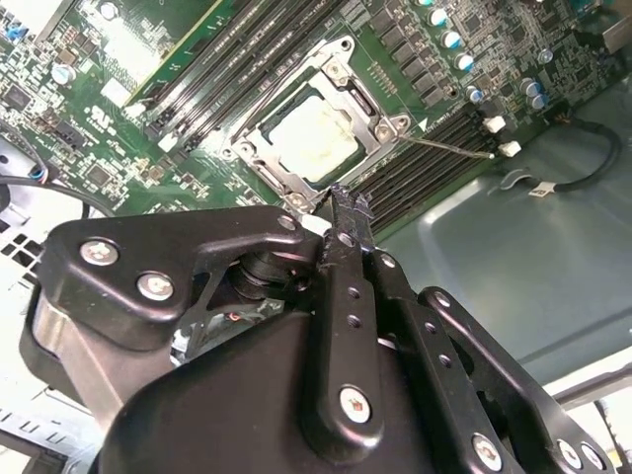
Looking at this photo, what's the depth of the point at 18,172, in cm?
26.2
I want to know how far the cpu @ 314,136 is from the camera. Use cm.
23.2
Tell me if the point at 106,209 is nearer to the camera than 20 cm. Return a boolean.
False
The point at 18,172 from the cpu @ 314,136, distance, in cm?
20.3
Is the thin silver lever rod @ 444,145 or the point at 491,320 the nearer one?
point at 491,320
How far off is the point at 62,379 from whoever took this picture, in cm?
7.5
